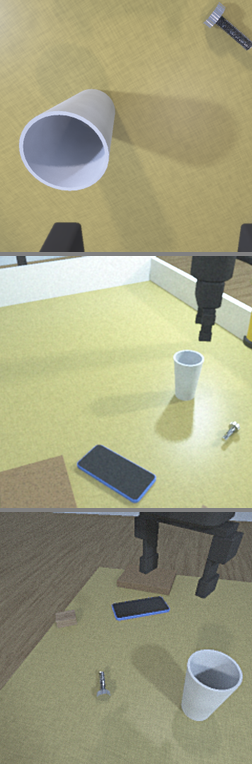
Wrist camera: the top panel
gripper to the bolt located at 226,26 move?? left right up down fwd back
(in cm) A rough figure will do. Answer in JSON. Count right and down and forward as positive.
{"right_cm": 6, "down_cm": -8, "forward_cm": 20}
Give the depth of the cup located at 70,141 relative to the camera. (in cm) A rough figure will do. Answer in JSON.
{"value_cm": 29}
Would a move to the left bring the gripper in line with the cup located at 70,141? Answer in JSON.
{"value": true}
